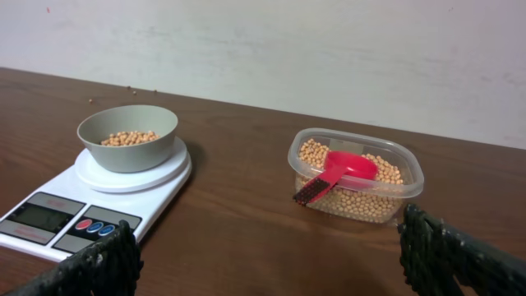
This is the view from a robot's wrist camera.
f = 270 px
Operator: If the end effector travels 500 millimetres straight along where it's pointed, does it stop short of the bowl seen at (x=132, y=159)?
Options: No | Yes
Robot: No
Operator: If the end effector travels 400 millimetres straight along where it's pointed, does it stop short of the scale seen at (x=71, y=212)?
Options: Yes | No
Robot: No
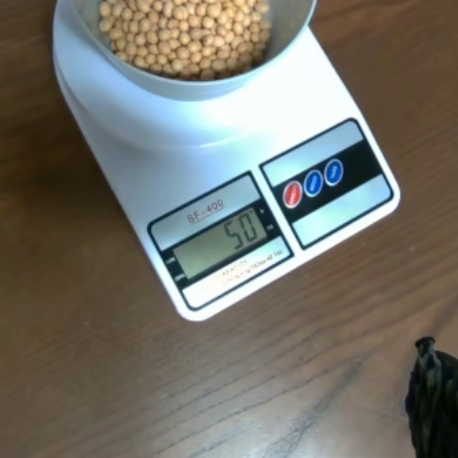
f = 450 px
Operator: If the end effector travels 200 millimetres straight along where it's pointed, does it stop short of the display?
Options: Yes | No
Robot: No
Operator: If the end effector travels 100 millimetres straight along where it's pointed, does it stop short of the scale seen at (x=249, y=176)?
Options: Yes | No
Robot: Yes
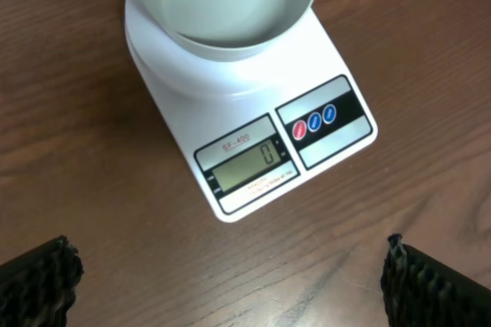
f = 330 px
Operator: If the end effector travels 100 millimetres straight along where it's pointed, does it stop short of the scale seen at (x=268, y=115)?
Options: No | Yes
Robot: Yes
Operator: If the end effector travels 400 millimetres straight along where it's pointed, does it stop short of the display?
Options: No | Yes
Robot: No
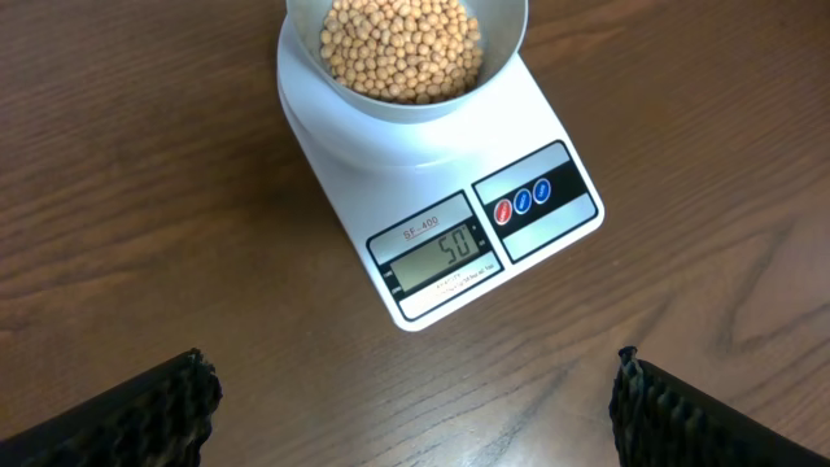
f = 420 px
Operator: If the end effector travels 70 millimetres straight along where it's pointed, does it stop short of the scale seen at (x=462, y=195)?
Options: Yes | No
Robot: Yes
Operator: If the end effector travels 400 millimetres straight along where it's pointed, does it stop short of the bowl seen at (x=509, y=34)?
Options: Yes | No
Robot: No
